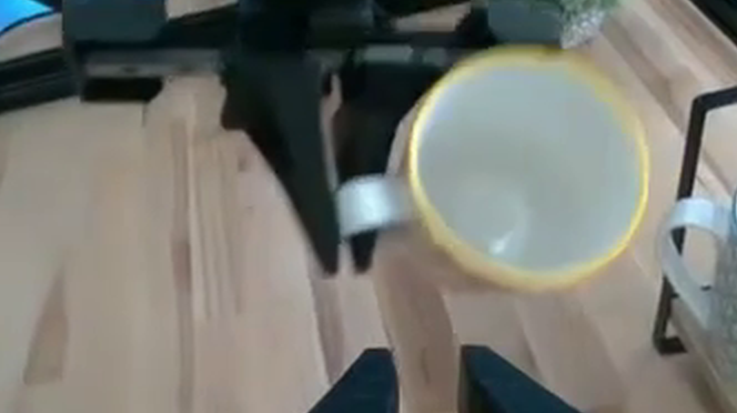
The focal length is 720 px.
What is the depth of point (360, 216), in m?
0.250
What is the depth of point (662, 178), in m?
0.538
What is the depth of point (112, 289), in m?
0.550
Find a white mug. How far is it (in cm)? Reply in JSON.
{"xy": [511, 189], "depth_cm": 27.2}
